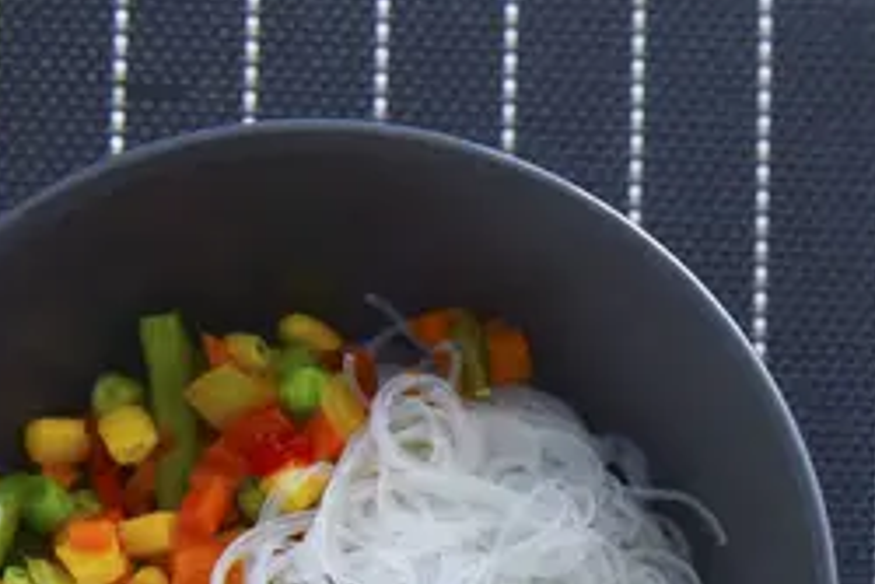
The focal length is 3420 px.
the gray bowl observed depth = 21 inches
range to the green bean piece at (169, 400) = 22 inches
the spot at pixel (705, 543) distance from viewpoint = 22 inches
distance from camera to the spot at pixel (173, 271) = 21 inches
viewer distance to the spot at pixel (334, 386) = 22 inches
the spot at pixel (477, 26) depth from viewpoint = 23 inches
